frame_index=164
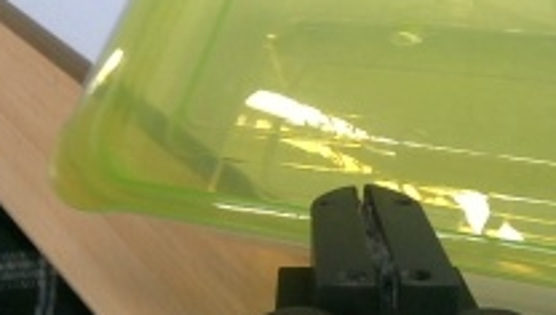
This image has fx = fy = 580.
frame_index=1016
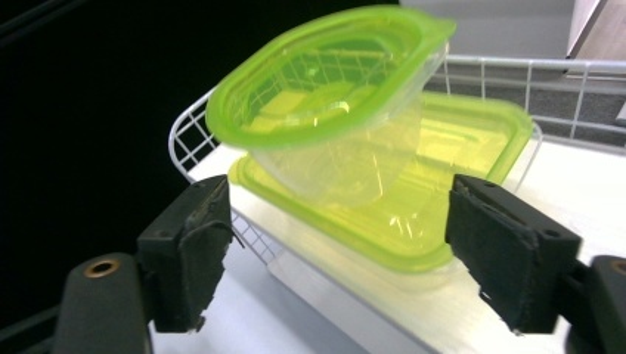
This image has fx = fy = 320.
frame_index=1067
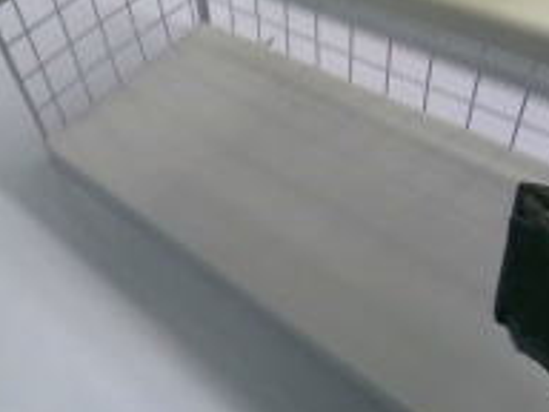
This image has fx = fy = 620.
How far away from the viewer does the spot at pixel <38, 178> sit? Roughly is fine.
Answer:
0.38 meters
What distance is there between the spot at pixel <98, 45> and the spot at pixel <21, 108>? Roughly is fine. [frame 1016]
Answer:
0.26 meters
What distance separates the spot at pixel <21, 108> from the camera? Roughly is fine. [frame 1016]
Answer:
0.85 meters
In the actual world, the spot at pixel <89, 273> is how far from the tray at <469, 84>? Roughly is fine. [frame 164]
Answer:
0.15 meters
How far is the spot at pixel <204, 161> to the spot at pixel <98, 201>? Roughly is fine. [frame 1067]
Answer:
0.07 meters
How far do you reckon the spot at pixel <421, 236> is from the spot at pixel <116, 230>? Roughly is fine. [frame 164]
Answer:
0.15 meters
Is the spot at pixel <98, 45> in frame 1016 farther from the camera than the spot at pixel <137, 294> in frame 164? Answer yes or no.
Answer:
yes
